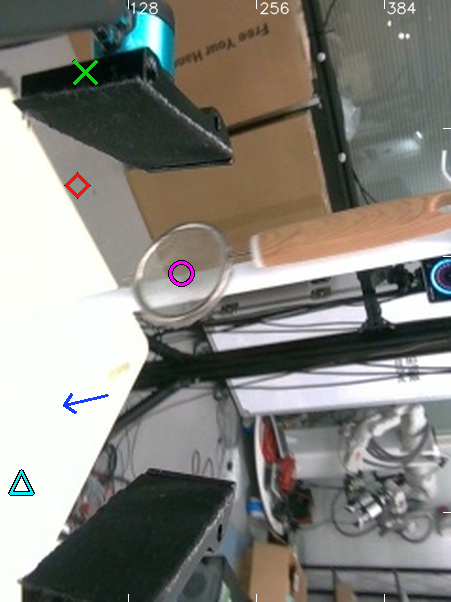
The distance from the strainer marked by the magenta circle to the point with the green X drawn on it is 20 centimeters.
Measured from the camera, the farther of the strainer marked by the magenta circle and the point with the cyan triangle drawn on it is the point with the cyan triangle drawn on it.
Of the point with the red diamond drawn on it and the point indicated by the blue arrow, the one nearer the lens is the point indicated by the blue arrow.
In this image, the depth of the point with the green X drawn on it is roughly 6 centimeters.
